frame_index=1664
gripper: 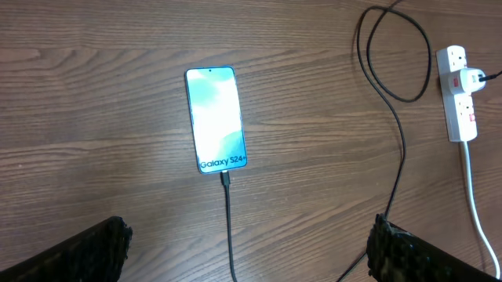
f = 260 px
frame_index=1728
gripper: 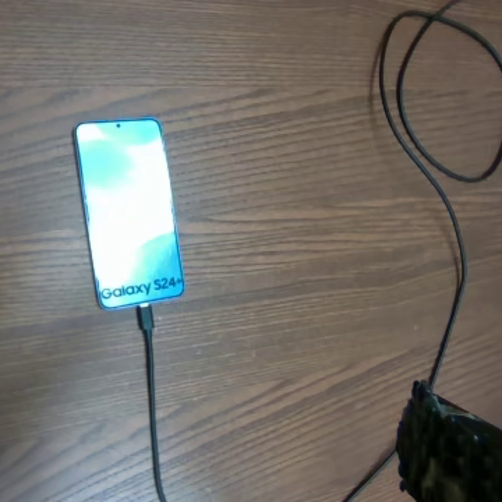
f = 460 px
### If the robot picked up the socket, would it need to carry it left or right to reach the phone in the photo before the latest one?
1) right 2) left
2) left

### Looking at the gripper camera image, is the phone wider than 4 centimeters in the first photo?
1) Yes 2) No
1) Yes

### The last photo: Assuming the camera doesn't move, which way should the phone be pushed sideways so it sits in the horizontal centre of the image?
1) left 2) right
2) right

